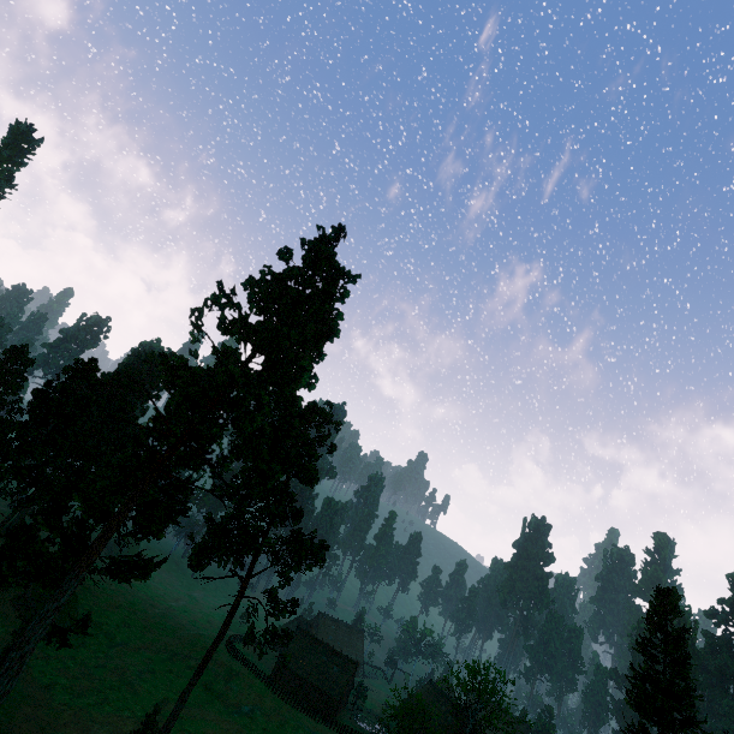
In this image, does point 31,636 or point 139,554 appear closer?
point 31,636

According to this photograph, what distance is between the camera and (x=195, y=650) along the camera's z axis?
55.0m

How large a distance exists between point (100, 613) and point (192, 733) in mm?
25835

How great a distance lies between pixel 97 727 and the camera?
32.5 m

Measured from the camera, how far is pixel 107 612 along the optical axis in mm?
55559

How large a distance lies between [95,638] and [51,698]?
53.0 feet

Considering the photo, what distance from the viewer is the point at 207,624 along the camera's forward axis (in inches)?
2808

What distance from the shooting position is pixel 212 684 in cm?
4956

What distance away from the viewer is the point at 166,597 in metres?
73.8

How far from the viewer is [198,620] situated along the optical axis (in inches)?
2797

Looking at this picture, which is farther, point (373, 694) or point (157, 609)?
point (373, 694)

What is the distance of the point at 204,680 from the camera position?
49.6m

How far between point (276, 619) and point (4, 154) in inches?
4161

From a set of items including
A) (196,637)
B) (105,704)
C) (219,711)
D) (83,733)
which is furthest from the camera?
(196,637)

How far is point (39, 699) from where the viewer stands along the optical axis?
1282 inches

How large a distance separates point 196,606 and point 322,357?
71.1 meters

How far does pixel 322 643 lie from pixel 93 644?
124ft

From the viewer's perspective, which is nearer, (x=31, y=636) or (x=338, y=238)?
(x=31, y=636)

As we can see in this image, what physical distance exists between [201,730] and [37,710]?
1593 cm

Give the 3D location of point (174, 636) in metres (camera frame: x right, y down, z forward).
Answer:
(-29.56, 41.21, 58.63)

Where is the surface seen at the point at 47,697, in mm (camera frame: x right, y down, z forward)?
(-28078, 28951, 33436)

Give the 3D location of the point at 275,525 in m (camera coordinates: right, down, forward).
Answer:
(-7.06, 12.17, 29.47)

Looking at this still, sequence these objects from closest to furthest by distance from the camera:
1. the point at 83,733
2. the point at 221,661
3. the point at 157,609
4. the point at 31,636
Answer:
the point at 31,636
the point at 83,733
the point at 221,661
the point at 157,609
